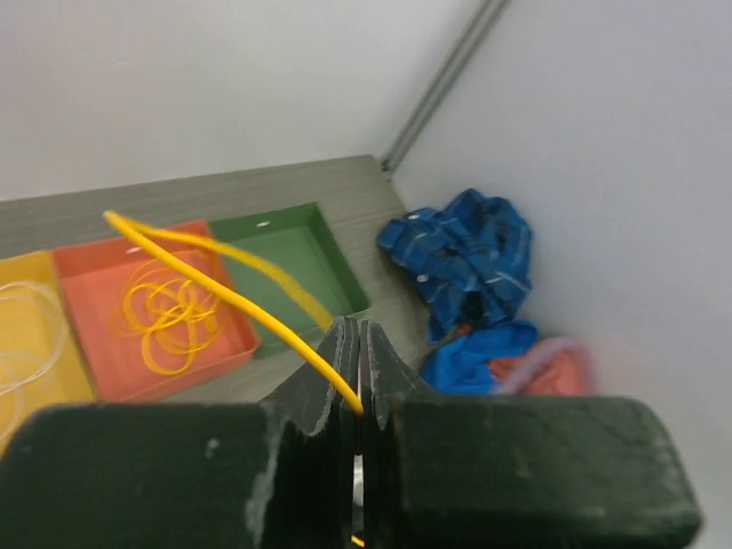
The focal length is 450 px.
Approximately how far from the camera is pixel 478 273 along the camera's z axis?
68.3cm

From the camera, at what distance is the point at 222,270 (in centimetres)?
60.5

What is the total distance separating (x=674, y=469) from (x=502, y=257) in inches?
27.15

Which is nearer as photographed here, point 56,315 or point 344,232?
point 56,315

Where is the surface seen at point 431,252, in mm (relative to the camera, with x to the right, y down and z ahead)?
(100, -38, 699)

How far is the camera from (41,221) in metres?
0.588

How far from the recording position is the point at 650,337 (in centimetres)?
64.1

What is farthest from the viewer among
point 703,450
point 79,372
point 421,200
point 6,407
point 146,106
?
point 421,200

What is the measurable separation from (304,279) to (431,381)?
0.249 metres

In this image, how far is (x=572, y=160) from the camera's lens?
0.665 metres

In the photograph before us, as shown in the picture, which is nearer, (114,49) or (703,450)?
(114,49)

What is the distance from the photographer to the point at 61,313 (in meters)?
0.538

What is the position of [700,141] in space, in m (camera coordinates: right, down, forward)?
(0.403, -0.164, 0.536)

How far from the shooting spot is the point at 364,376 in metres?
0.094

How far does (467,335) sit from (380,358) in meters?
0.648

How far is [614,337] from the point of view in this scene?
2.237 ft

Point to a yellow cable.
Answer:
(237,296)

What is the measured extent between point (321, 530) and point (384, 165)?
3.094 feet
